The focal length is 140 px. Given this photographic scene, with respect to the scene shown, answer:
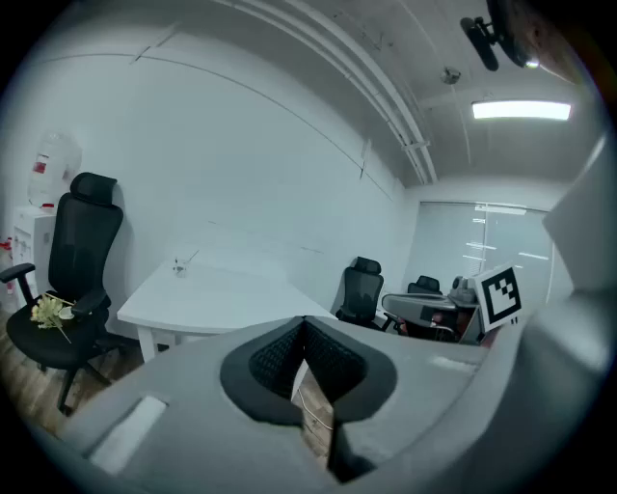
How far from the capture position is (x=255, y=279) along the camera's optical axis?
1.007 m

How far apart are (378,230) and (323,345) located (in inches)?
83.82

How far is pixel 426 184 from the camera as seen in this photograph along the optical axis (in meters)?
2.104

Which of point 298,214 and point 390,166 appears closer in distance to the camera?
point 298,214

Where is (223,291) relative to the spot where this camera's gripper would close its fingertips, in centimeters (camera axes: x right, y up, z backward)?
(-42.7, -17.9, -53.7)

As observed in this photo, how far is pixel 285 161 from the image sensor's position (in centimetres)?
106.5

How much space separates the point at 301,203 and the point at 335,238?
0.535m

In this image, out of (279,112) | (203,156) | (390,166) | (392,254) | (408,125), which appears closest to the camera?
(203,156)

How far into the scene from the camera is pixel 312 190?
49.02 inches

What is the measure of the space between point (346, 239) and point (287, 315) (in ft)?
3.748

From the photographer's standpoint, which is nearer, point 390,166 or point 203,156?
point 203,156

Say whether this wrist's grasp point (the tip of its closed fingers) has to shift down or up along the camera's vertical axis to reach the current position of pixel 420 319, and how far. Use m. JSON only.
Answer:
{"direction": "down", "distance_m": 0.042}

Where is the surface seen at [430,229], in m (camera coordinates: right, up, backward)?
(2.036, 0.266, -1.987)

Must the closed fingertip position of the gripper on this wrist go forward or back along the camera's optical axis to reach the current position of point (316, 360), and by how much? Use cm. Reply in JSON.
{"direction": "back", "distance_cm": 2.4}

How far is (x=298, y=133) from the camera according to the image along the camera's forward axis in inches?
42.49

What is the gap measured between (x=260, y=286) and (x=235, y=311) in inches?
14.73

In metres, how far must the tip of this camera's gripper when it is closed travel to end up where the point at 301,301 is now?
0.817

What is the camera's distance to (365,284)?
163.0cm

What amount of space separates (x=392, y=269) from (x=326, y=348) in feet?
8.840

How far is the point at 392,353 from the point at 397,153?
312.4 centimetres

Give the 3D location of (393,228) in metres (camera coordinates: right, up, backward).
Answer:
(1.448, 0.286, -2.228)

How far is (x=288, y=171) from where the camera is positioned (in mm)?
1093

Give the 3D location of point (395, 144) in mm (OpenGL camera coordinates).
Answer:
(1585, 1819, -2071)

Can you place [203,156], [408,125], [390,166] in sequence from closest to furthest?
[203,156]
[408,125]
[390,166]

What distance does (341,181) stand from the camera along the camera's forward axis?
56.19 inches

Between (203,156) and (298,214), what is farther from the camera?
(298,214)

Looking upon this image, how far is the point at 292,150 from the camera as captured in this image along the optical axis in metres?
1.077
